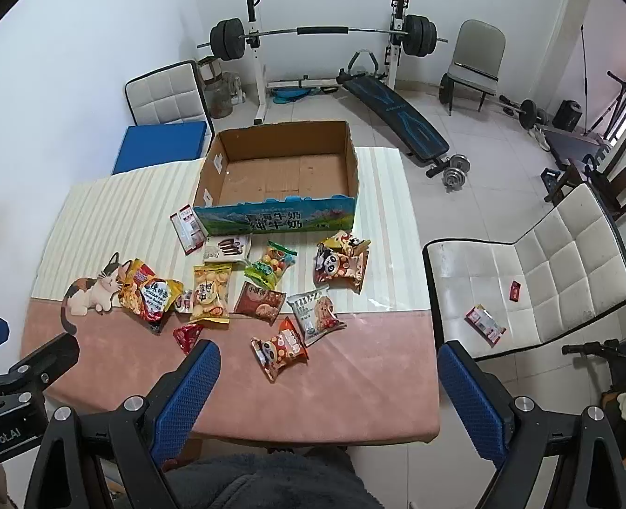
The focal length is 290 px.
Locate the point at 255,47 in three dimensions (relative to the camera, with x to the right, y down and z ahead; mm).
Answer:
(-395, -1354, 1503)

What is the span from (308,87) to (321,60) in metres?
0.24

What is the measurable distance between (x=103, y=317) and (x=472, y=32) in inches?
96.73

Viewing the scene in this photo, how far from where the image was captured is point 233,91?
6.366 feet

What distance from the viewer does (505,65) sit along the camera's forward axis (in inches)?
61.14

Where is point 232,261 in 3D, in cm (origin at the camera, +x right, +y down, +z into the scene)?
(-16.0, 1.4, 56.3)

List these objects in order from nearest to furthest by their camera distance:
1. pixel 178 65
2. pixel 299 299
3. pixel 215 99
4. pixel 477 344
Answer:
pixel 299 299, pixel 477 344, pixel 178 65, pixel 215 99

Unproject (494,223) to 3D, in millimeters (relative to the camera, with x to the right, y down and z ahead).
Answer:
(1016, -179, 1380)

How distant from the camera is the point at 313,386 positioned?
0.45 m

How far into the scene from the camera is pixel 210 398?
44.7 cm

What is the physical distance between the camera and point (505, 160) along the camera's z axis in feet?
5.30

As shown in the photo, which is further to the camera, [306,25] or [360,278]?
[306,25]

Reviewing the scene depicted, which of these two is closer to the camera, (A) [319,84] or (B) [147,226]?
(B) [147,226]

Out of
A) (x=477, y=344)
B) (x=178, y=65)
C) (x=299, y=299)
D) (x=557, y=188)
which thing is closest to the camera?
(x=299, y=299)

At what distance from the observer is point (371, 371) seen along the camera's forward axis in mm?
454

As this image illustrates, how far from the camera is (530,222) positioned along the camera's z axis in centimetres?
137.3

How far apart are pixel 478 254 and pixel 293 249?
0.64 metres

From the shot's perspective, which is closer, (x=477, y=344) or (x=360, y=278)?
(x=360, y=278)

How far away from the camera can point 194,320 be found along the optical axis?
0.52 metres

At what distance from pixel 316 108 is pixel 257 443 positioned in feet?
6.79

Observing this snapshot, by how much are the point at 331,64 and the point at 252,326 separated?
2.06 metres

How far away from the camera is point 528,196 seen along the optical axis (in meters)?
1.46

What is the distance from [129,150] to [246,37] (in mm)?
1061
